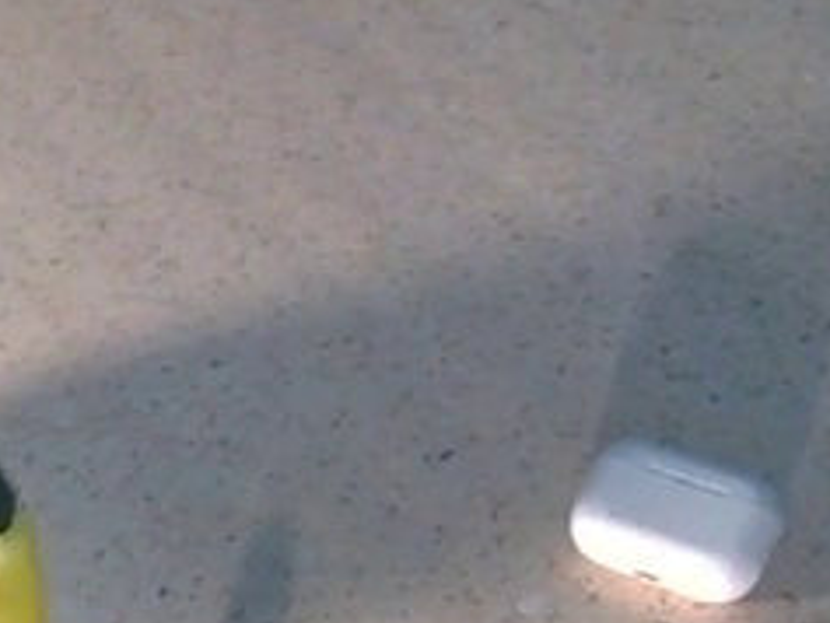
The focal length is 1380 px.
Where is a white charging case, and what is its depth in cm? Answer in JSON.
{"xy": [670, 519], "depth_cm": 41.2}
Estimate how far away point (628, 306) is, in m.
0.491
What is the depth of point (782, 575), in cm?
41.8
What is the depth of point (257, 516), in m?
0.462
